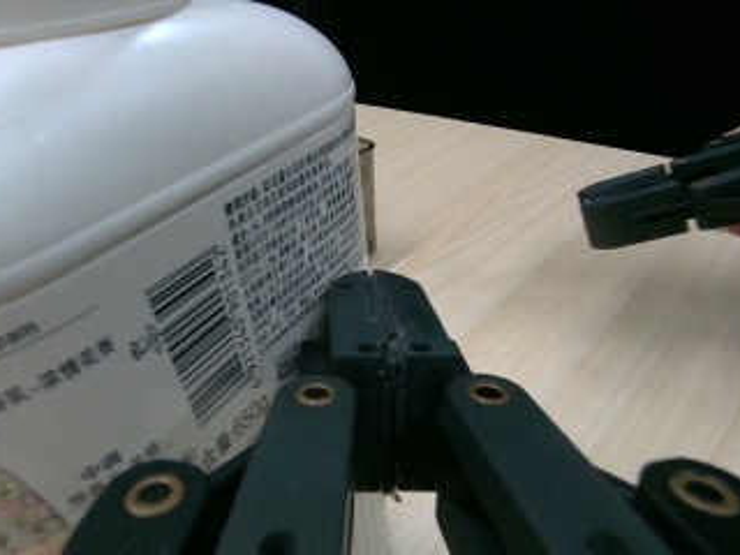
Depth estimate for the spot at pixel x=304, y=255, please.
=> 9.0 cm.
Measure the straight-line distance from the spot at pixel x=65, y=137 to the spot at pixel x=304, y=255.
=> 4.1 cm.
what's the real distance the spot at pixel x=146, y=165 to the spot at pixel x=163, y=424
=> 4.3 cm.
